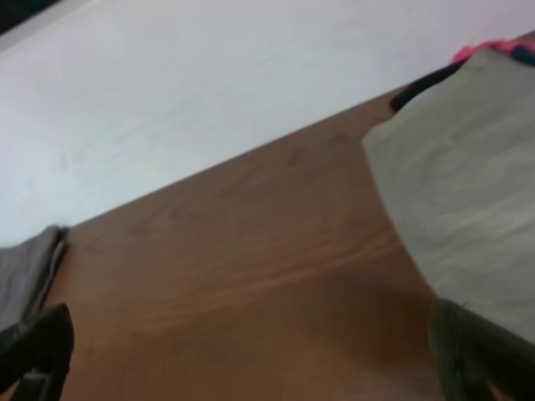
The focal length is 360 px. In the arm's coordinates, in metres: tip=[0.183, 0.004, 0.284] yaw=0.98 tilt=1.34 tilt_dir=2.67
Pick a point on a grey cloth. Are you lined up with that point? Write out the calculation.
Grey cloth: pixel (487, 156)
Spot straight below the gripper: below the image
Gap right in the image ≈ 0.191 m
Gap up in the image ≈ 0.310 m
Image right, in the arm's axes = (cos(yaw), sin(yaw)) = (cos(0.98), sin(0.98)) = (0.557, 0.830)
Image up, in the arm's axes = (-sin(yaw), cos(yaw)) = (-0.830, 0.557)
Move = gap right · image right + gap up · image up = 0.191 · (0.557, 0.830) + 0.310 · (-0.830, 0.557) = (-0.151, 0.331) m
Goal = tip + move = (0.183, 0.004) + (-0.151, 0.331) = (0.032, 0.335) m
Length of the move = √((-0.151)² + 0.331²) = 0.364 m
Lined up (within 0.02 m)? 0.364 ≥ 0.02, so no
